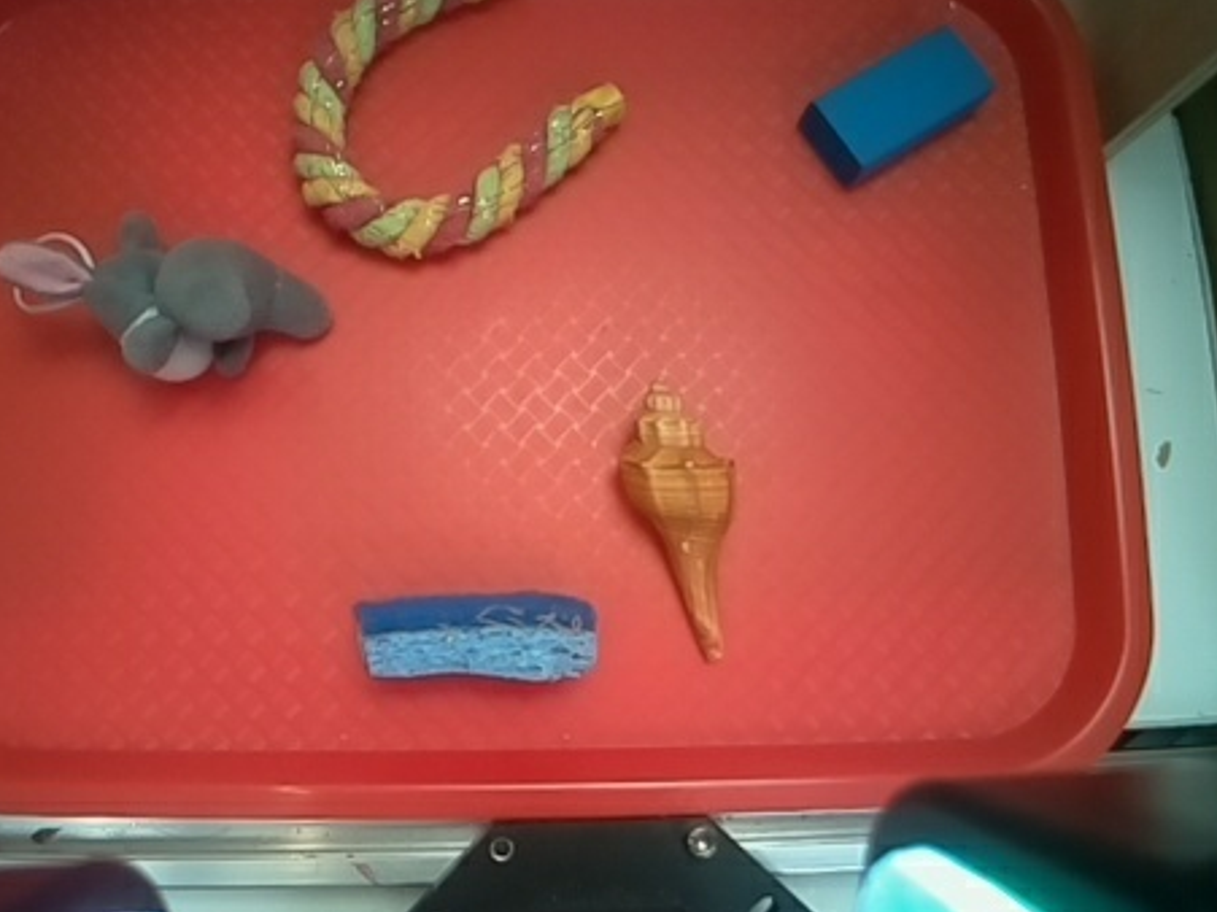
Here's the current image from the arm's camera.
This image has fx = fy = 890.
**Question:** how wide is the blue block, more than 20 millimetres?
A: No
B: Yes
**Answer:** B: Yes

**Question:** What is the distance between the camera and the blue block?
A: 590 millimetres
B: 76 millimetres
C: 298 millimetres
D: 151 millimetres
**Answer:** C: 298 millimetres

**Question:** I want to know how far the blue block seen at x=899, y=101 is from the red tray seen at x=524, y=770.
A: 385 millimetres
B: 259 millimetres
**Answer:** B: 259 millimetres

